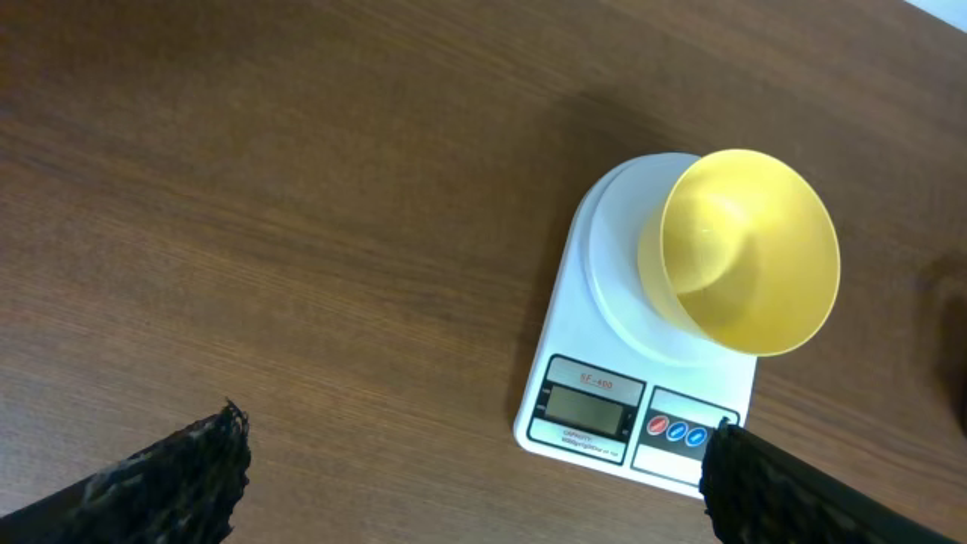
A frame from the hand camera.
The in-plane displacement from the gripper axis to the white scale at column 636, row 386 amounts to 10 cm right and 13 cm down.
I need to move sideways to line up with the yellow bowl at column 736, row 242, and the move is 17 cm right.
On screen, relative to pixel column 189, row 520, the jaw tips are higher.
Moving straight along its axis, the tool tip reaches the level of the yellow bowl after 23 cm.
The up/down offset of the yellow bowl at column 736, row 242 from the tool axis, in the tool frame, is 5 cm down.
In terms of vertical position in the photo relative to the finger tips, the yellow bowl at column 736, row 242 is further up.
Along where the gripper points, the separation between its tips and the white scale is 18 cm.
